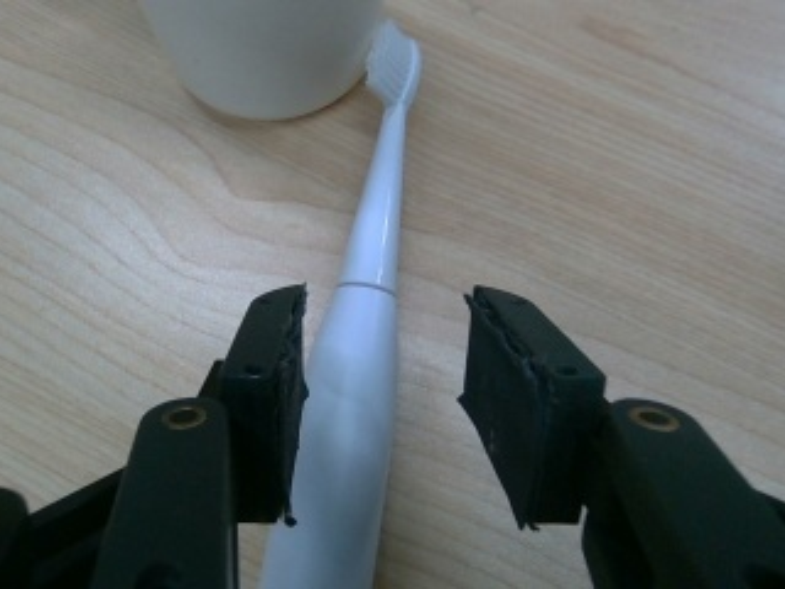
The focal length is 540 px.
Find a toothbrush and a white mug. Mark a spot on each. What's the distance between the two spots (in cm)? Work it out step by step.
Toothbrush: pixel (320, 555), depth: about 10.7 cm
White mug: pixel (266, 55), depth: about 13.9 cm
Gap in the image plane: about 11.6 cm
Depth gap = 13.9 - 10.7 = 3.2 cm
Distance = sqrt(gap in the image plane^2 + depth gap^2) = sqrt(11.6^2 + 3.2^2) = 12.0 cm
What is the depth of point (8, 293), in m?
0.155
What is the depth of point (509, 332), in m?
0.084
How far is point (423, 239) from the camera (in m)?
0.154
